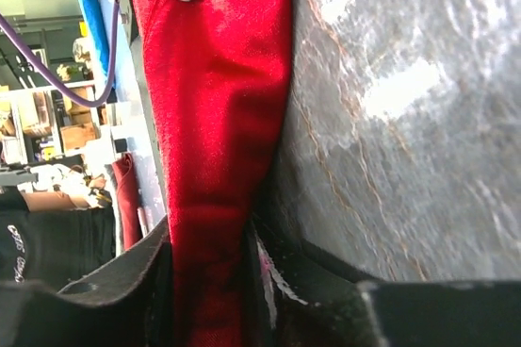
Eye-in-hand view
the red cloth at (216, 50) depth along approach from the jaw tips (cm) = 0.7
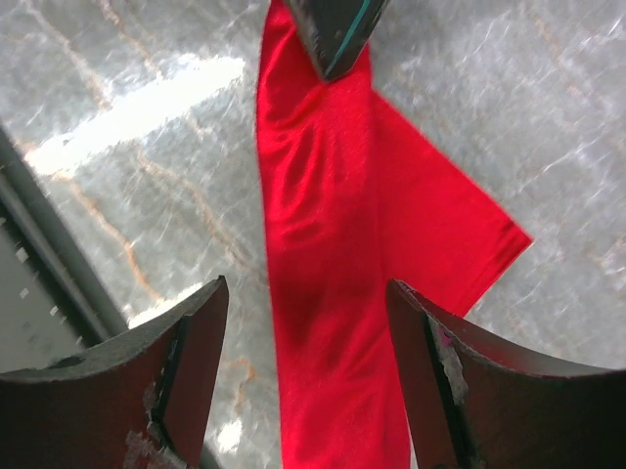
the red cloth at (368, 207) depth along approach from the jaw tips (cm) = 4.8
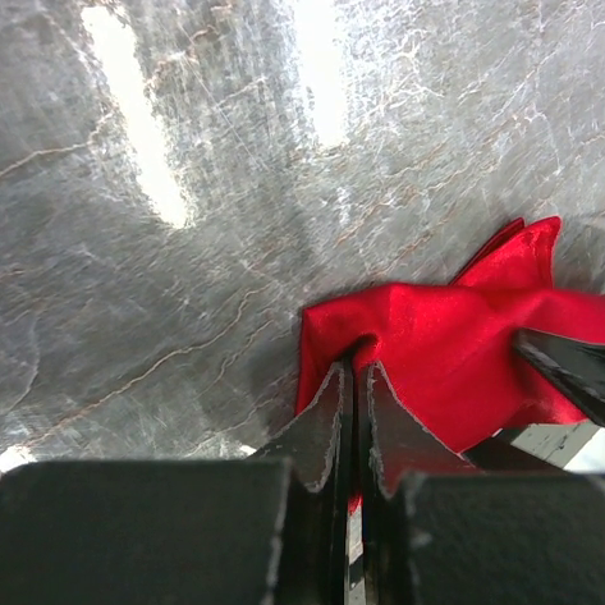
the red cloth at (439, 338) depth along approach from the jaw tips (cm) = 2.2
